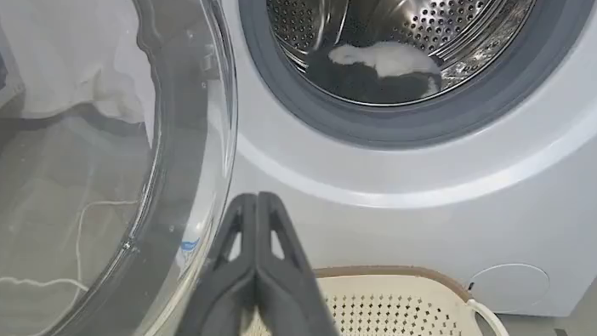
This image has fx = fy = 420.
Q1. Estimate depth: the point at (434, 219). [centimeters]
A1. The camera is separated from the point at (434, 219) by 55.3 cm.

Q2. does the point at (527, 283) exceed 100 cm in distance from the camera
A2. no

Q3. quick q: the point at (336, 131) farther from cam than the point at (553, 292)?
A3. no

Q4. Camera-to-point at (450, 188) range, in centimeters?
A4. Measured from the camera, the point at (450, 188) is 53.9 cm away.

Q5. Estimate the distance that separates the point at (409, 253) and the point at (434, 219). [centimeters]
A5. The vector from the point at (409, 253) to the point at (434, 219) has a length of 6.8 cm.

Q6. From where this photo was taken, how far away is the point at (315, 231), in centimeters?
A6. The estimated depth of the point at (315, 231) from the camera is 58.3 cm.

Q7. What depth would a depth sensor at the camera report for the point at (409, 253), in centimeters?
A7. The camera is separated from the point at (409, 253) by 59.2 cm.

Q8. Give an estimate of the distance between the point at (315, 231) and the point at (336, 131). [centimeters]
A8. From the point at (315, 231) to the point at (336, 131) it is 15.2 cm.

